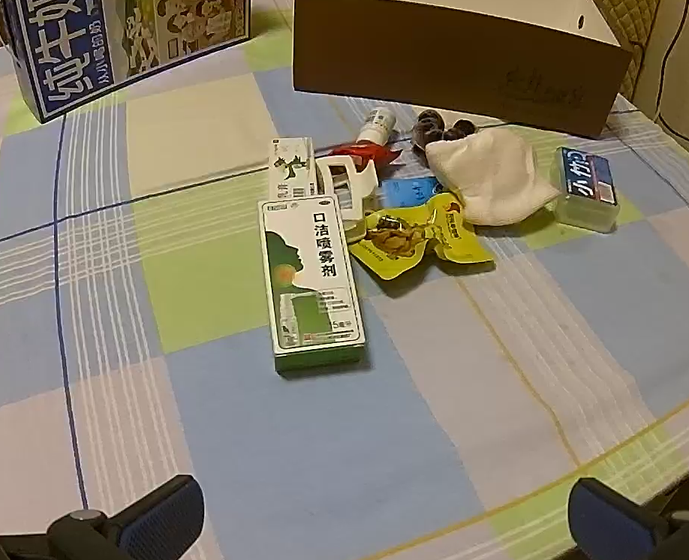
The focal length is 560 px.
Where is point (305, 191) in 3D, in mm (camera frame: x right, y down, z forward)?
(-31, -69, 435)

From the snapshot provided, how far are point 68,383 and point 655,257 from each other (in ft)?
1.578

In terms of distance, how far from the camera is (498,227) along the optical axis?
45.5 cm

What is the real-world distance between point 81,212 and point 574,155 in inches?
17.39

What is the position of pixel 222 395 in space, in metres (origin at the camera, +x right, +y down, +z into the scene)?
(-0.076, 0.070, 0.339)

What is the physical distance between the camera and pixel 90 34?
499 mm

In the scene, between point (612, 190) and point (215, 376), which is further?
point (612, 190)

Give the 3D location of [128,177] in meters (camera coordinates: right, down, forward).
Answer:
(-0.194, -0.096, 0.477)

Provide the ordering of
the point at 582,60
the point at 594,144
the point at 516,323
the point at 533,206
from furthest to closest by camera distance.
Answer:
the point at 594,144 → the point at 582,60 → the point at 533,206 → the point at 516,323

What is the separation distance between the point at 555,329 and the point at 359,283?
146 millimetres

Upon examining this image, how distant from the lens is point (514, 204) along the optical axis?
432 mm

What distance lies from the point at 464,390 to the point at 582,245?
18.9cm

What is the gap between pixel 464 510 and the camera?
0.295 meters

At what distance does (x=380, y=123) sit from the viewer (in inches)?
19.88

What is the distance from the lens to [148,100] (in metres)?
0.558

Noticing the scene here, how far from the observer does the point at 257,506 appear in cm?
29.3

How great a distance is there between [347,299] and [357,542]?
0.478 feet

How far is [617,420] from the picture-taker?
337 millimetres

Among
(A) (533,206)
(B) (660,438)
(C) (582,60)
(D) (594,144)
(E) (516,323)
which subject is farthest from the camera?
(D) (594,144)

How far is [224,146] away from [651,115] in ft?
3.354

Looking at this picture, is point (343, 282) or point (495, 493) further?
point (343, 282)

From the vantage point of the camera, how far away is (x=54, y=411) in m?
0.324

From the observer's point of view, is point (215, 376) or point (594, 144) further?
point (594, 144)
